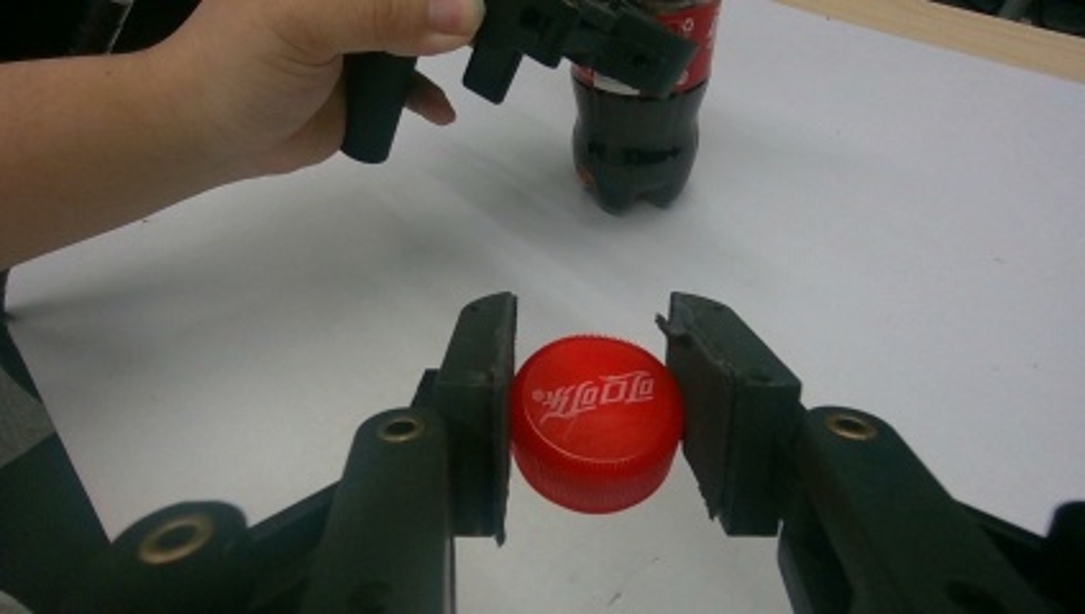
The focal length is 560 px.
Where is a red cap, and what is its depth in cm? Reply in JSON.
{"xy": [594, 420], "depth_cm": 8.6}
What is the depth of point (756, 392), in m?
0.07
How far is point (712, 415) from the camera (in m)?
0.08
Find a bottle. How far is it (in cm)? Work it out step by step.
Location: (633, 129)
Edges: (573, 91), (697, 111)
Apparent size = √((697 − 573)² + (111 − 91)²) = 126 px
Actual size ≈ 5.6 cm
Depth = focal length × actual size ÷ apparent size = 560 × 5.6 ÷ 126 = 24.9 cm
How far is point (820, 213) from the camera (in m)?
0.28
